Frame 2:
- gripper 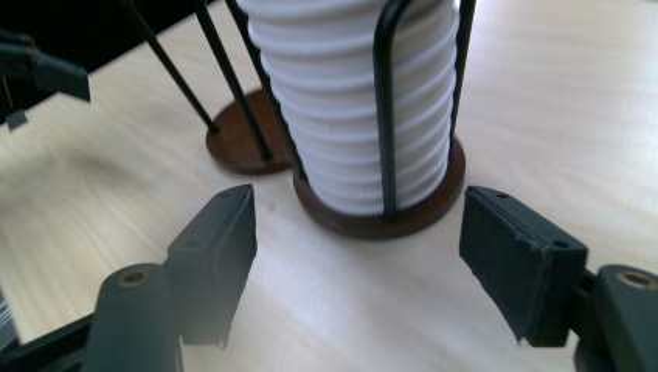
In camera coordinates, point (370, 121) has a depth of 13.9 cm.
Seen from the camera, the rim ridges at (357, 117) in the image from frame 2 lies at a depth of 13.7 cm.
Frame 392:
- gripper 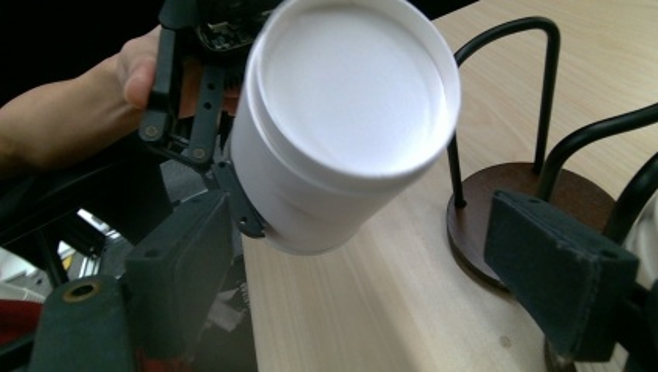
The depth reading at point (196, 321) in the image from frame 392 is 7.2 cm.
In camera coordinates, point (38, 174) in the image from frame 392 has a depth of 35.8 cm.
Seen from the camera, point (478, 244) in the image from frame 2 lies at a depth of 9.2 cm.
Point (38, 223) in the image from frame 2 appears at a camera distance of 27.0 cm.
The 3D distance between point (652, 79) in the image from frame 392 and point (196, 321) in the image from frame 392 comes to 39.7 cm.
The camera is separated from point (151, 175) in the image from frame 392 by 38.1 cm.
